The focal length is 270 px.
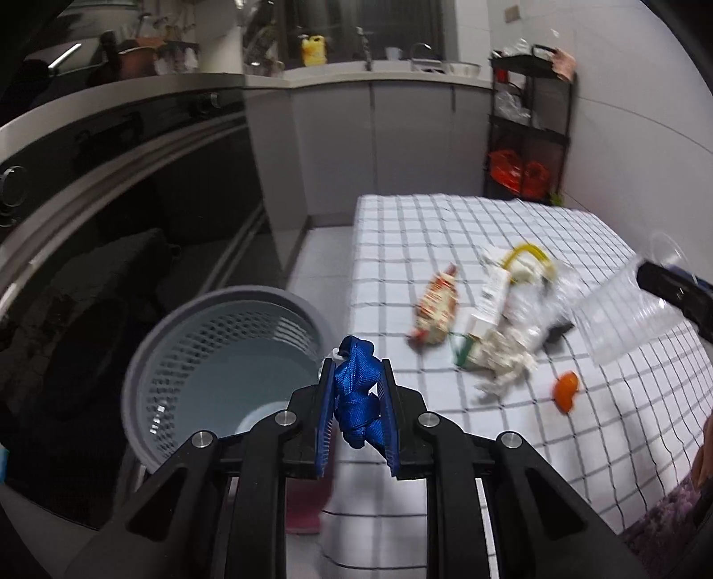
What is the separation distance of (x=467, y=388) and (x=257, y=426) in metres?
0.23

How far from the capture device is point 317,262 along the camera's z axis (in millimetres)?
1189

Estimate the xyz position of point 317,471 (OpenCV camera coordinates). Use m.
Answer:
(-0.011, 0.047, 0.063)

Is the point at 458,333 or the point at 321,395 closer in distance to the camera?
the point at 321,395

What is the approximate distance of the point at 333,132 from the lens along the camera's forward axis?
3.516 feet

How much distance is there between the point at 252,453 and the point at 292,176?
1.19 m

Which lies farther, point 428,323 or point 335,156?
point 335,156

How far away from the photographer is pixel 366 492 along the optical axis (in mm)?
179

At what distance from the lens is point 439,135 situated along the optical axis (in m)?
1.04

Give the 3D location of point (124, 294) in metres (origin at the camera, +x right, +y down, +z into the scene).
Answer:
(-0.327, -0.004, 0.280)

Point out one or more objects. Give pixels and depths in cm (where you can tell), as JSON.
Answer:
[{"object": "yellow ring", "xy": [532, 256]}, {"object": "blue ribbon scrap", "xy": [358, 396], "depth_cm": 10.7}, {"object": "grey perforated bin", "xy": [147, 356], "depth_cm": 27.3}, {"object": "orange peel", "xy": [566, 390], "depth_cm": 20.2}]

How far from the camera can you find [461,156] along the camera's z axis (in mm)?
1101

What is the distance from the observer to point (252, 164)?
0.68 m

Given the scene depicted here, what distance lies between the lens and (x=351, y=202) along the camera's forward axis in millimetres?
1313

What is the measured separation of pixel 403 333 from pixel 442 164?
1.13 meters

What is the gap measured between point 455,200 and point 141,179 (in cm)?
62.2

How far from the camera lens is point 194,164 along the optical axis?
1.375 feet

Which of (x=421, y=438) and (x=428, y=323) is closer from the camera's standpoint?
(x=421, y=438)
